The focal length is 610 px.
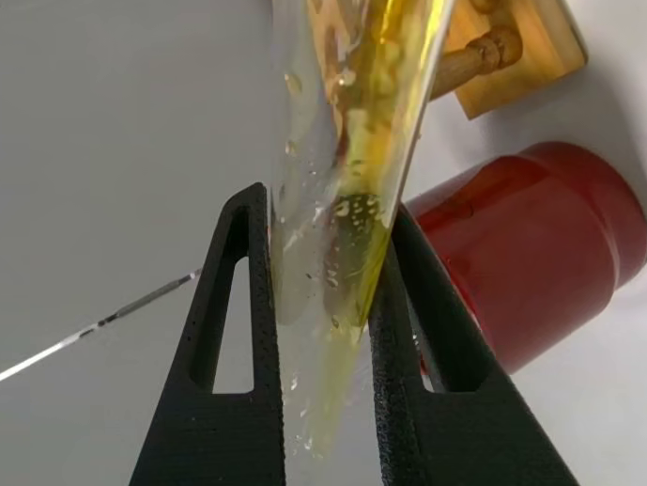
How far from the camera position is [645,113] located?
227 millimetres

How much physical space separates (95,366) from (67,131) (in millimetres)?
155

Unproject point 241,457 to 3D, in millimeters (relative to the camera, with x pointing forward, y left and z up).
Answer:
(74, 10, -26)

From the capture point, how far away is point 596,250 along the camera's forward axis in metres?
0.236

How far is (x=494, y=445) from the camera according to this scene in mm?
76

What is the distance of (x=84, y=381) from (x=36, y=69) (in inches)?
8.14

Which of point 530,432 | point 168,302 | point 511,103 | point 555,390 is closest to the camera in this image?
point 530,432

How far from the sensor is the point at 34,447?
36.8cm

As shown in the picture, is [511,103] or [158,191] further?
[158,191]

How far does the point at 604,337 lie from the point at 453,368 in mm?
245

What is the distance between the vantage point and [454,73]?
0.755 ft

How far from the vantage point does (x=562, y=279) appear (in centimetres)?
23.0

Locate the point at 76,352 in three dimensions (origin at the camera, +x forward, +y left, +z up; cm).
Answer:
(38.0, 16.0, -7.1)

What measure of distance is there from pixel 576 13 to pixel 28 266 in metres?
0.331

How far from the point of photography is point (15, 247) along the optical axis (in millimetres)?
370

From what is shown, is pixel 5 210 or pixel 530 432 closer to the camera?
pixel 530 432

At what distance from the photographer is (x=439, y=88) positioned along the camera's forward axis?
227mm

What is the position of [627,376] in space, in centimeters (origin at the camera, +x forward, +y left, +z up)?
(30.6, -14.5, -6.4)

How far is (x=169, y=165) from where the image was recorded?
1.329 feet

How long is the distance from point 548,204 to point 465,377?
0.163 metres

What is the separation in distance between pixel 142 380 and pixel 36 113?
0.619 feet

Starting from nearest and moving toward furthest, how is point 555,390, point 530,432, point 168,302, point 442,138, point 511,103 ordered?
point 530,432, point 511,103, point 442,138, point 555,390, point 168,302

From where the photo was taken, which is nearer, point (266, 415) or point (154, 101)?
point (266, 415)
